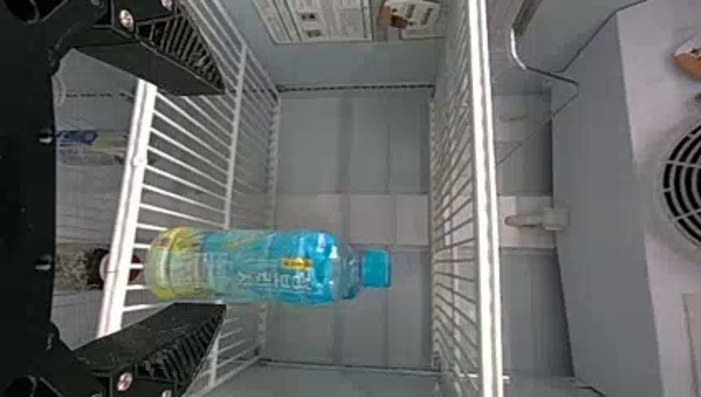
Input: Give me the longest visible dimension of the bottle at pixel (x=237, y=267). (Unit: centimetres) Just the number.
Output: 20.1
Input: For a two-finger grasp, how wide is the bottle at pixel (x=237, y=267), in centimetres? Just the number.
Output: 5.6
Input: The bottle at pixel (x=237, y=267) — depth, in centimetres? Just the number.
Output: 29.1
